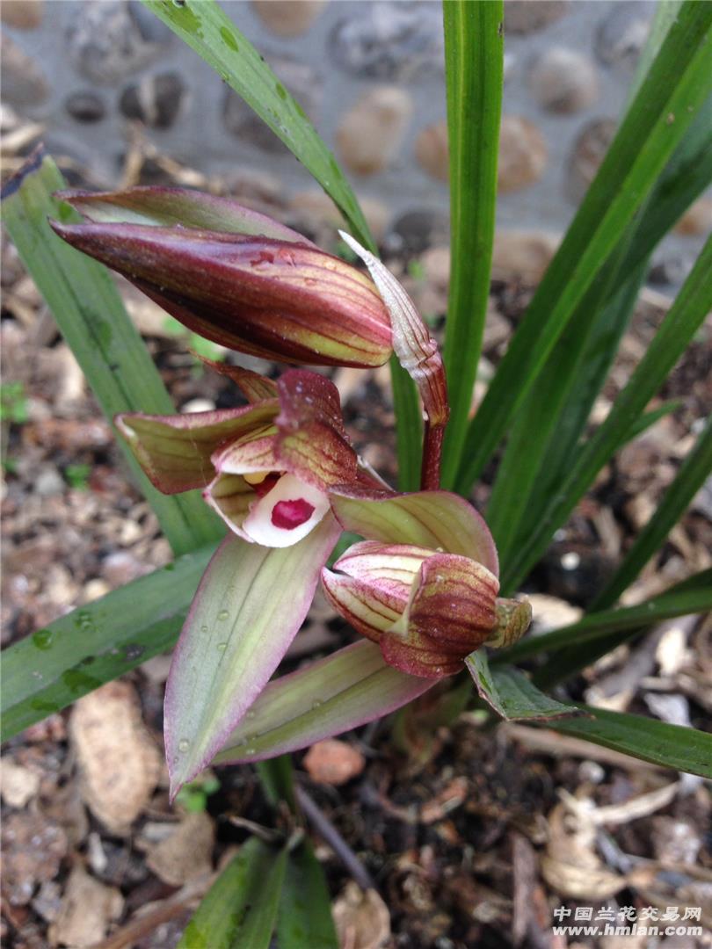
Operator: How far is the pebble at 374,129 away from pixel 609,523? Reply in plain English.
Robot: Around 19.7 cm, point to point.
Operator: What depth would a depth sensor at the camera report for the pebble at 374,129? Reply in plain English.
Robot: Roughly 43.5 cm.
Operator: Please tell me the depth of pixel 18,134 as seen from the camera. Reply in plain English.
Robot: About 45.5 cm from the camera.
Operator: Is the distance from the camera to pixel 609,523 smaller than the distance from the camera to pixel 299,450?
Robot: No.
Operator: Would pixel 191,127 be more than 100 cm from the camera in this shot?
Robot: No.
